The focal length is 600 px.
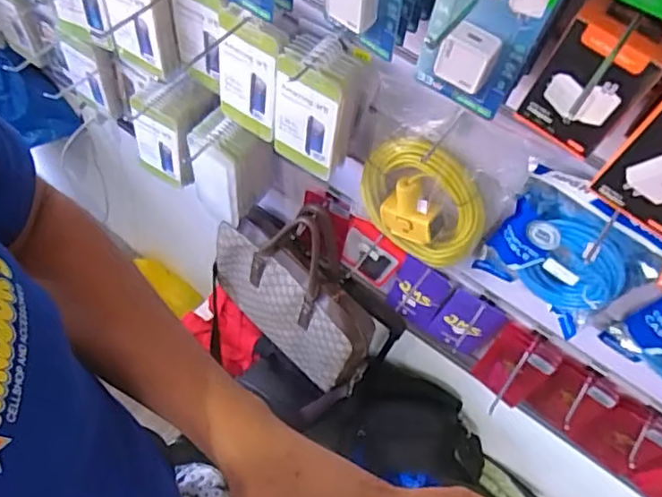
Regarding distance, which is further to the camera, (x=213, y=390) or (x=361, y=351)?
(x=361, y=351)

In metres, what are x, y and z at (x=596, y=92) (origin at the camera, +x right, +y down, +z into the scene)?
(0.200, -0.117, 0.482)

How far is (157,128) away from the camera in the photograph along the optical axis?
0.907 meters

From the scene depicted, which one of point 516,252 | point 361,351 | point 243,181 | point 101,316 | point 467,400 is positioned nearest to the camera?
point 101,316

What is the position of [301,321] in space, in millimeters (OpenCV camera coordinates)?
(-55, 132, 1074)

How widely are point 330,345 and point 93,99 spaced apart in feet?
1.926

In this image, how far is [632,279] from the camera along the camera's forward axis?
0.679 meters

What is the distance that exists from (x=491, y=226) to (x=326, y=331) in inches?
15.03

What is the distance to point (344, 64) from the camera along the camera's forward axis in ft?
2.264

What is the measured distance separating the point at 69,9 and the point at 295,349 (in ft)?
2.279

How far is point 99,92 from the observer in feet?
3.203

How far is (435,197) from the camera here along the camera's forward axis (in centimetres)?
78.9

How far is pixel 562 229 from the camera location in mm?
688

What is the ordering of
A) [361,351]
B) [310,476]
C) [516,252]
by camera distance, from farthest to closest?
[361,351] → [516,252] → [310,476]

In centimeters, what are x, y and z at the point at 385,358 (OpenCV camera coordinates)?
(11.6, 24.2, 130.9)

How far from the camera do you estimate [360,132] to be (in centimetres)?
80.4

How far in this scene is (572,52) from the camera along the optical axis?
477 mm

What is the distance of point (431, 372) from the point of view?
1.243 meters

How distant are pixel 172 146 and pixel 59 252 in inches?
22.07

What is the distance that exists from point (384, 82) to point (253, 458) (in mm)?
482

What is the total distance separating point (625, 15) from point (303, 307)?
69.9 cm

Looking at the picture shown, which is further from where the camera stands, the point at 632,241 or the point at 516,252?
the point at 516,252

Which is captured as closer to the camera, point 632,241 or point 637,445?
point 632,241
